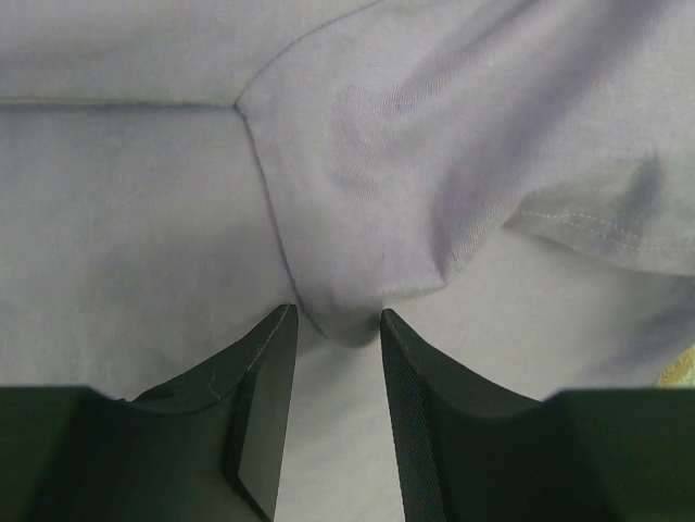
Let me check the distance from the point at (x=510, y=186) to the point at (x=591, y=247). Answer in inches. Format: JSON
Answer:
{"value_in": 2.4}
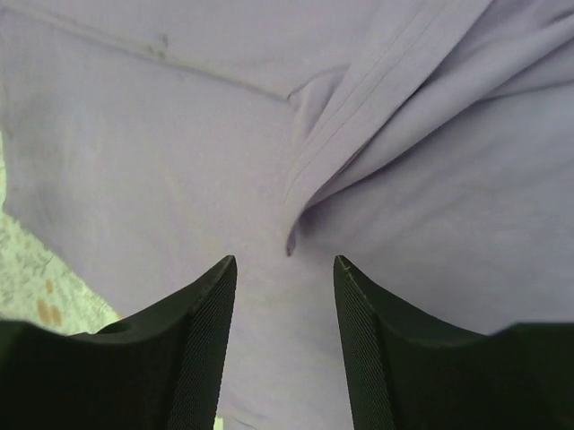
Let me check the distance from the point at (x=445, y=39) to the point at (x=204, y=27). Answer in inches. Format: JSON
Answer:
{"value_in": 5.6}
